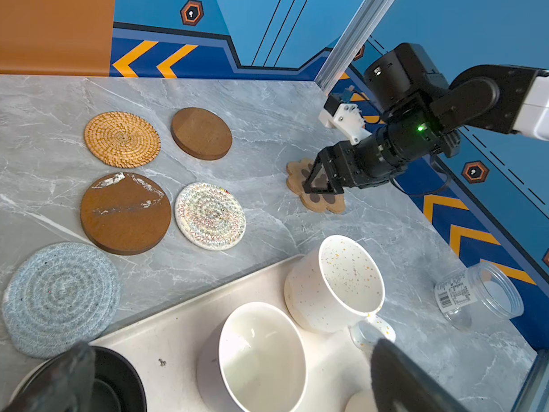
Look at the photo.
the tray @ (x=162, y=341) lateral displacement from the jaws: Left 7.3 centimetres.
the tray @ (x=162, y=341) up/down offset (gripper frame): Down 19.2 centimetres.
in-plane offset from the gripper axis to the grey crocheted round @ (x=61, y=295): Left 17.2 centimetres / down 14.1 centimetres.
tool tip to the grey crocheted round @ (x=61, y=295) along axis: 16.7 centimetres.
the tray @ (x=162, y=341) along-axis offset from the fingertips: 15.5 centimetres.
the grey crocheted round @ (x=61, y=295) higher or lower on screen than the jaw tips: Higher.
